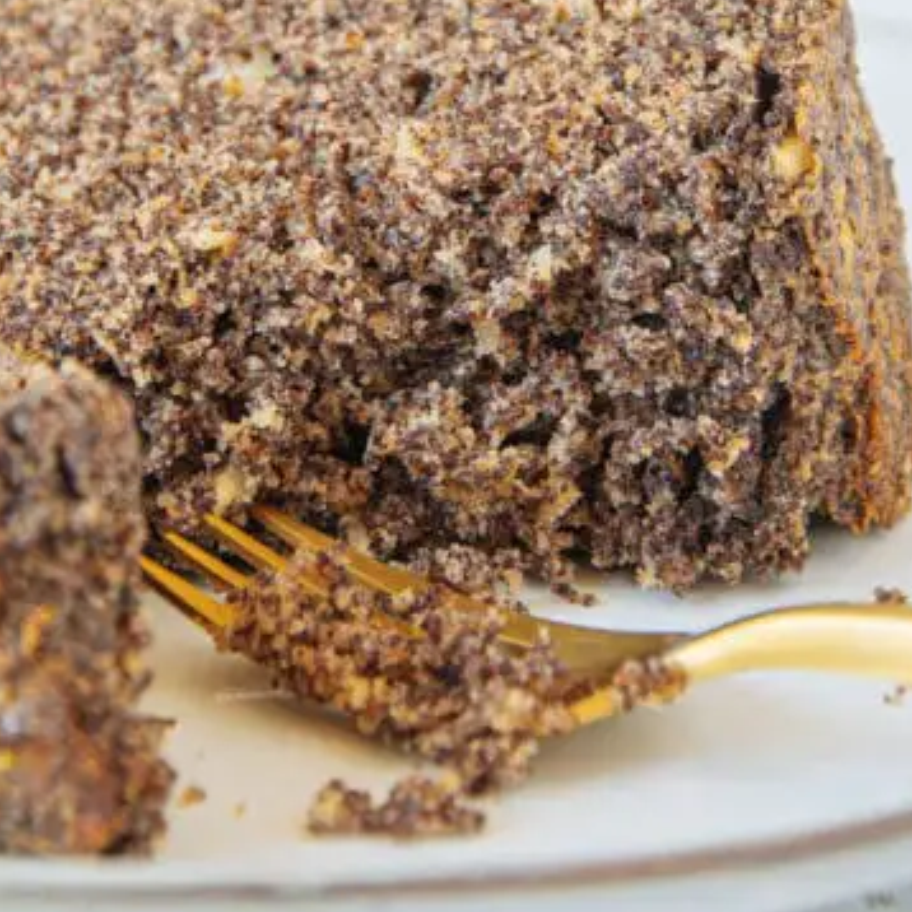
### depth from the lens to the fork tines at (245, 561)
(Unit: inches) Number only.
17.9

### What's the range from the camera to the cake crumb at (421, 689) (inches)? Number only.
16.7

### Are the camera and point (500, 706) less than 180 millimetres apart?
no

